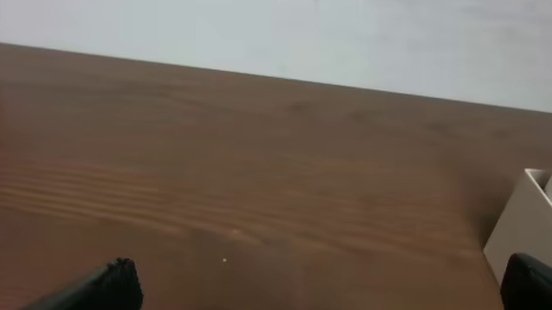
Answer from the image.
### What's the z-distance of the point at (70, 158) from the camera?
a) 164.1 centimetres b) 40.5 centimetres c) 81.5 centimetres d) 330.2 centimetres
b) 40.5 centimetres

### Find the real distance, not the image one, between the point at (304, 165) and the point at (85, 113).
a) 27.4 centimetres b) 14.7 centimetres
a) 27.4 centimetres

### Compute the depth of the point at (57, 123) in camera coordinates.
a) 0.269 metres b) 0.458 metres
b) 0.458 metres

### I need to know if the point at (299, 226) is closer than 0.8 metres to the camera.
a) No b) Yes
b) Yes

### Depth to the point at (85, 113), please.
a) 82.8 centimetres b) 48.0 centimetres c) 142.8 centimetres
b) 48.0 centimetres

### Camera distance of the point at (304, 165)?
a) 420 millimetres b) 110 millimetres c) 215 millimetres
a) 420 millimetres

